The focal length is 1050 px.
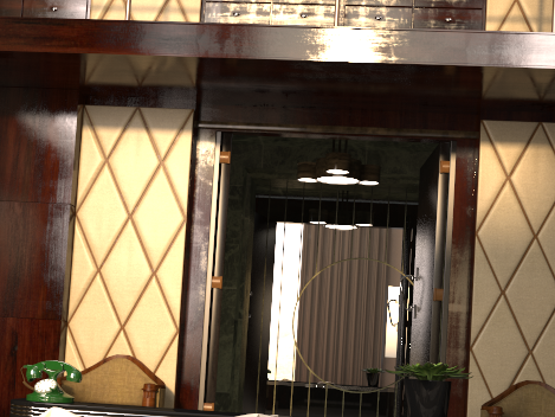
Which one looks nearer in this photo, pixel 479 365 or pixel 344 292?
pixel 479 365

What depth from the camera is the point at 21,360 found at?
211 inches

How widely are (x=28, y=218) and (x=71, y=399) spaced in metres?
2.35

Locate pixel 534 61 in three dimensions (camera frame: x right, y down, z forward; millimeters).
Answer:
(1137, -649, 4757)

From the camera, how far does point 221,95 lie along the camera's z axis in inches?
217

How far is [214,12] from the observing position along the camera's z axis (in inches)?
226

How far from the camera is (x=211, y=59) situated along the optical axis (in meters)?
4.90

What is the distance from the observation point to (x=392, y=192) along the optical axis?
24.3ft

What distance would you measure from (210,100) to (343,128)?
727 mm

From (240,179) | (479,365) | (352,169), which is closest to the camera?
(479,365)

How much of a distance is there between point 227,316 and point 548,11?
2858mm

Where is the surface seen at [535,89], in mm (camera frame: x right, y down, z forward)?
(1224, -560, 5087)

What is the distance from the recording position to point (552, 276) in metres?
5.34

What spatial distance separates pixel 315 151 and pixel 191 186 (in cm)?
172

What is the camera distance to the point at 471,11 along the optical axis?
18.5ft

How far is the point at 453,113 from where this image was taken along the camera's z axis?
18.4 ft

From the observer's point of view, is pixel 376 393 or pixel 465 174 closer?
pixel 465 174

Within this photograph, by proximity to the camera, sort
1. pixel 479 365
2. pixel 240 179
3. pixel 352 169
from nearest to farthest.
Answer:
pixel 479 365, pixel 352 169, pixel 240 179

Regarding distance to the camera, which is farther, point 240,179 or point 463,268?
point 240,179

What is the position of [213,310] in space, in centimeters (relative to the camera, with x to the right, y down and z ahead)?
(-34, 55, 560)

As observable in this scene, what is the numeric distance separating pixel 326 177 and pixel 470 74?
5.22 ft

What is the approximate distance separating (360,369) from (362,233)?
940mm

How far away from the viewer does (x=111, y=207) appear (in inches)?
218
